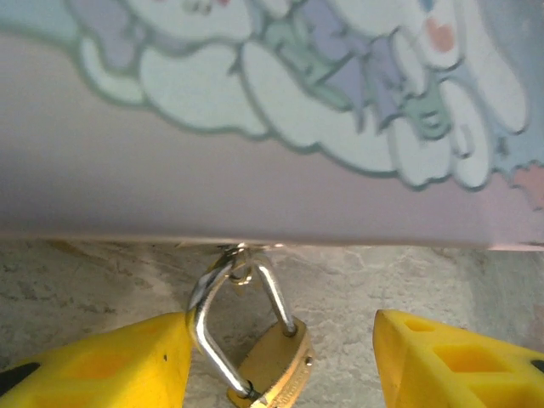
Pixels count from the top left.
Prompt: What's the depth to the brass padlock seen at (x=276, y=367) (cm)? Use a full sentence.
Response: From the viewpoint of this photo, the brass padlock seen at (x=276, y=367) is 9.8 cm away.

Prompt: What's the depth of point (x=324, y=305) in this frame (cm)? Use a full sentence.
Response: The range from the camera to point (x=324, y=305) is 13.6 cm.

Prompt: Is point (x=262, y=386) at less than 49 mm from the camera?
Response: No.

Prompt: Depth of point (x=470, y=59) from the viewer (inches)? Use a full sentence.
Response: The depth of point (x=470, y=59) is 2.6 in.

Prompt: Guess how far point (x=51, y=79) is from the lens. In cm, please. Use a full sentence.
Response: The distance between the lens and point (x=51, y=79) is 2.4 cm.

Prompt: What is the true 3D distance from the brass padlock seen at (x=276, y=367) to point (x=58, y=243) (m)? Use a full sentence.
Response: The estimated distance from point (x=58, y=243) to the brass padlock seen at (x=276, y=367) is 0.069 m.

